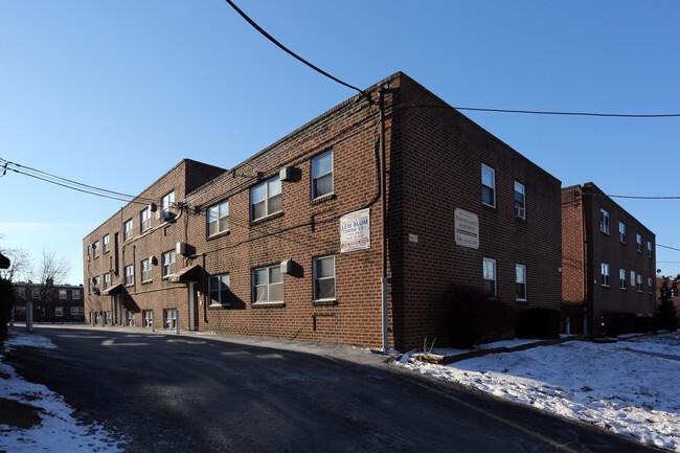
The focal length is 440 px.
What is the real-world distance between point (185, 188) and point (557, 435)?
2036 centimetres

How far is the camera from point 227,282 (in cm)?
1816

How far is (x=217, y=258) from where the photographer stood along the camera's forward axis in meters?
18.9

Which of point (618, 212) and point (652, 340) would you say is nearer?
point (652, 340)

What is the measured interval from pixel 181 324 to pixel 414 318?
15.2m

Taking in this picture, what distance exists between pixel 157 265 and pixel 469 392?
71.1 ft

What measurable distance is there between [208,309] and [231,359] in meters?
9.62

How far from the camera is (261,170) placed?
1641 centimetres

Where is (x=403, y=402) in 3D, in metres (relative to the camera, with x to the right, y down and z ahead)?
(1.01, 2.82, 7.04)

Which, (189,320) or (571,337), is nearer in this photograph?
(571,337)

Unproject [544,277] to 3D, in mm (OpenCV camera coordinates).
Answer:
(8214, 2059, 17641)

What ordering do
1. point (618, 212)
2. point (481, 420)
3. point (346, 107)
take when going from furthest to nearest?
point (618, 212) > point (346, 107) > point (481, 420)

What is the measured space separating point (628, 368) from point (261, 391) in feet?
30.0

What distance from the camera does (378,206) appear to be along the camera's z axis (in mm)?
11453

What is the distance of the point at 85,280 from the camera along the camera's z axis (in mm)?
43562

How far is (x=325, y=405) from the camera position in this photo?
674 centimetres

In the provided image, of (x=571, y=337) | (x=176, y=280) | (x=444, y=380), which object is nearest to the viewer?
(x=444, y=380)

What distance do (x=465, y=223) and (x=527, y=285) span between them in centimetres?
507

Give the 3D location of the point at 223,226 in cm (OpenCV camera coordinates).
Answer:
(-500, 0, 1881)

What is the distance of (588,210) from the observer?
76.0 feet

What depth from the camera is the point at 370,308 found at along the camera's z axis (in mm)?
11328

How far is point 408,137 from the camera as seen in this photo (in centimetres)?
1138
